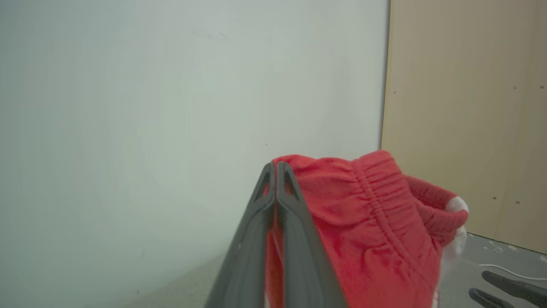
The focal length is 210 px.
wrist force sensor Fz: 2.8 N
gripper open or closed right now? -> Closed, or nearly so
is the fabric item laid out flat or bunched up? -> It's bunched up and hanging in folds at the gripper.
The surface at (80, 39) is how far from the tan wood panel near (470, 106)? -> 134.6 cm
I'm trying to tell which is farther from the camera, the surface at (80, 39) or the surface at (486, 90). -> the surface at (486, 90)
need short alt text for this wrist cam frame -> Gripper holding up a red garment
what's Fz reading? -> 2.8 N
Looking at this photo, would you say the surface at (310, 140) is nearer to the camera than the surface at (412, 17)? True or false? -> true
